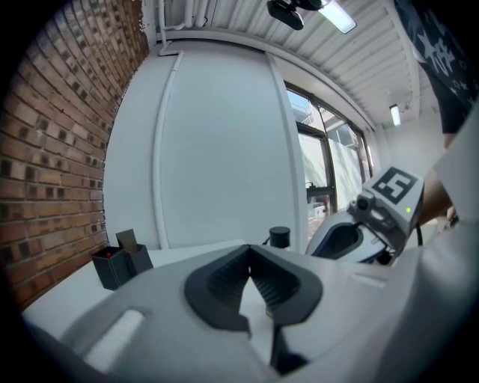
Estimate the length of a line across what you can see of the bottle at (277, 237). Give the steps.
True span ≈ 3.0 cm
Edges: (269, 237), (290, 237)
Span in pixels = 290 − 269 = 21 px
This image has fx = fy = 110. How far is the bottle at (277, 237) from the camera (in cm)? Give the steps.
Distance from the camera = focal length × true span ÷ span in pixels = 110 × 3.0 ÷ 21 = 15.7 cm
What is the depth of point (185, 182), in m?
0.560
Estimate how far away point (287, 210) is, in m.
0.739
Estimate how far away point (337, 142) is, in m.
1.534
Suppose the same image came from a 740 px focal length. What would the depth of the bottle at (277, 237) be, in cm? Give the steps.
Distance from the camera = focal length × true span ÷ span in pixels = 740 × 3.0 ÷ 21 = 105.7 cm
